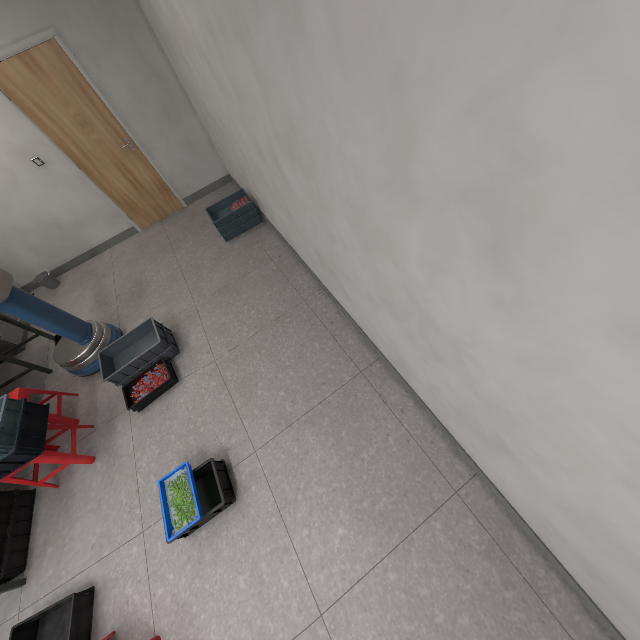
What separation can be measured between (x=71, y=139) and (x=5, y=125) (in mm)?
539

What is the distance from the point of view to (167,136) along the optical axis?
139.03 inches

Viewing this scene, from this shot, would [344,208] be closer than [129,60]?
Yes

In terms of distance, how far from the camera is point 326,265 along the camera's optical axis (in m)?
1.955

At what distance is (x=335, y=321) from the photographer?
235.6cm

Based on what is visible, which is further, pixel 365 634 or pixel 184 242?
pixel 184 242

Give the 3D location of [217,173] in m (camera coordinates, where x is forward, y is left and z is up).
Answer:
(4.146, 1.719, 2.457)

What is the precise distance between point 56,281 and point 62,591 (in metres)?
3.962

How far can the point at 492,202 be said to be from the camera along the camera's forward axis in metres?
0.501

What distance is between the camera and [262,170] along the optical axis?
204.5 cm

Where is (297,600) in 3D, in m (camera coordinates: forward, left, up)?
(1.437, 0.131, -1.630)

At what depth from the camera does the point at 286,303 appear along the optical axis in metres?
2.610

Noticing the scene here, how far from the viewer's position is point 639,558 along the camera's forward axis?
70.7cm

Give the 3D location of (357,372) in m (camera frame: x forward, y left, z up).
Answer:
(2.052, -0.311, -0.436)

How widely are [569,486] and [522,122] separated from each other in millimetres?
1070

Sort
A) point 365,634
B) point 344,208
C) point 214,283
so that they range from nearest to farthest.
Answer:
1. point 344,208
2. point 365,634
3. point 214,283

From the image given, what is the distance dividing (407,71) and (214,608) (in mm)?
2601

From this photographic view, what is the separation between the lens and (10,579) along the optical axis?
1.830m

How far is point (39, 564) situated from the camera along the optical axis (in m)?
1.854

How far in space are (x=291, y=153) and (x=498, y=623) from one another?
259.6 centimetres

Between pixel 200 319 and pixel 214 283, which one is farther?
pixel 214 283

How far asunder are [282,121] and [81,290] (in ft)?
13.700

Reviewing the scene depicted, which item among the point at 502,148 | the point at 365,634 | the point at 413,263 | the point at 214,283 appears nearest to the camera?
the point at 502,148
